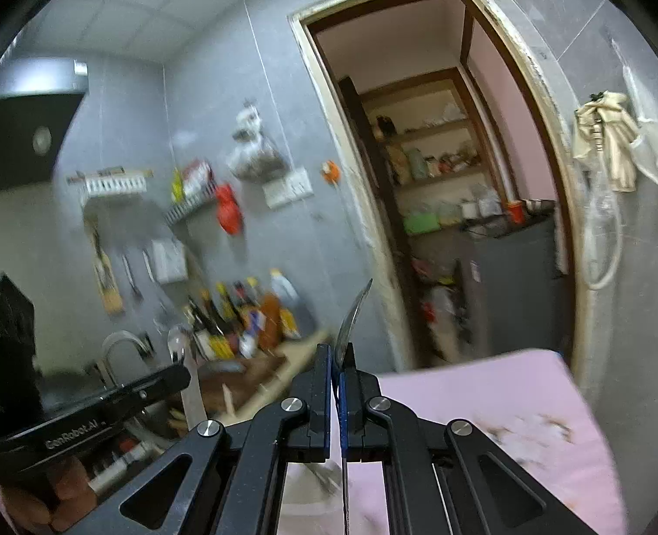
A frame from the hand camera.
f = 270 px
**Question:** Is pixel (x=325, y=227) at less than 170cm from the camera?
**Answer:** yes

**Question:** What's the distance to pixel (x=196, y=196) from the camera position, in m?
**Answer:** 0.871

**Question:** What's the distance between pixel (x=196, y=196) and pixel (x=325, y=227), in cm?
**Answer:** 49.3

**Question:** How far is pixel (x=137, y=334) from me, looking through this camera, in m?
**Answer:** 0.742

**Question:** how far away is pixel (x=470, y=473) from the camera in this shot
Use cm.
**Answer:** 4.4

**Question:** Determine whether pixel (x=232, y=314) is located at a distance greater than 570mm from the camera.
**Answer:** yes

